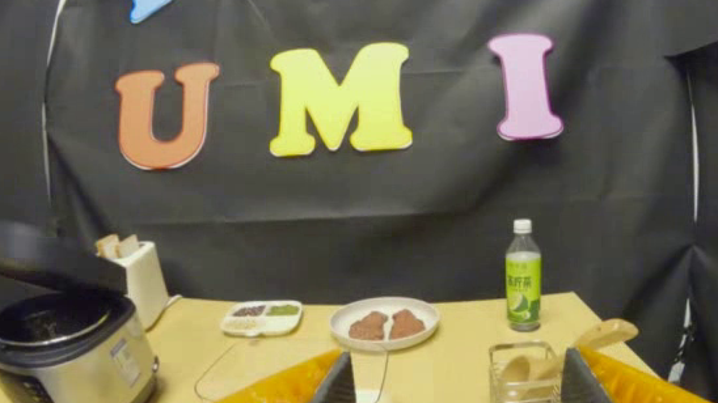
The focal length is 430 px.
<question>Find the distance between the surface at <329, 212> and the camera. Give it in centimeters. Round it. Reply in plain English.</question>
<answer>The camera is 104 cm from the surface at <329, 212>.</answer>
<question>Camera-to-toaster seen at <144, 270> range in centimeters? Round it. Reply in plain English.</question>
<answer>That's 80 cm.</answer>
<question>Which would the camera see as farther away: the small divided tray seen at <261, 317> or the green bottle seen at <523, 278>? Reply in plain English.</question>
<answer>The small divided tray.</answer>
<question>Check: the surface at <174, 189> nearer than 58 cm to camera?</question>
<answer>Nope.</answer>
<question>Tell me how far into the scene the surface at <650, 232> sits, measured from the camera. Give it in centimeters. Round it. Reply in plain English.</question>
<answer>Looks like 87 cm.</answer>
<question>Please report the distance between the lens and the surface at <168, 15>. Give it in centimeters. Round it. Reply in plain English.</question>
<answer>About 102 cm.</answer>
